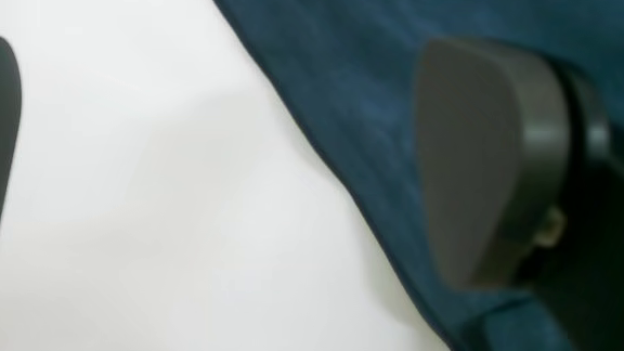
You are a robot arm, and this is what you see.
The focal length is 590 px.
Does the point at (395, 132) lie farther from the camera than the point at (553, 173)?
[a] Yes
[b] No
[a] Yes
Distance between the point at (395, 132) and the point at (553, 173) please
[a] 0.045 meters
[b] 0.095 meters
[b] 0.095 meters
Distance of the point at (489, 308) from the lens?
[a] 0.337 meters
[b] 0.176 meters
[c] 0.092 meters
[b] 0.176 meters
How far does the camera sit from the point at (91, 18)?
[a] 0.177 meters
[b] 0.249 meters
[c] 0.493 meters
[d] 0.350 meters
[a] 0.177 meters
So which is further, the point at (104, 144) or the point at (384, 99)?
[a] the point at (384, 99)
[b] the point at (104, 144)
[b] the point at (104, 144)
